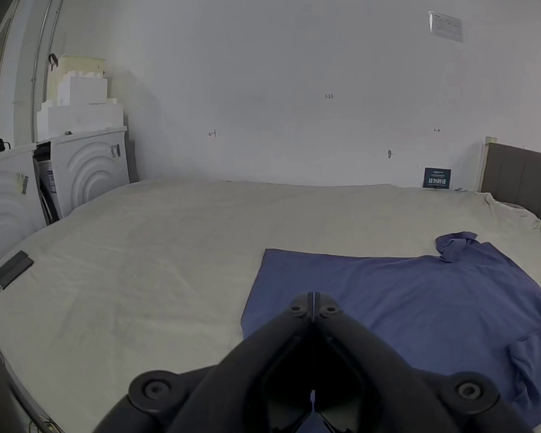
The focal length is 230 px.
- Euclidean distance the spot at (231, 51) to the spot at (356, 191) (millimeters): 992
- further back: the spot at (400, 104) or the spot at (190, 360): spot at (400, 104)
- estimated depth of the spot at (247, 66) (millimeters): 1034
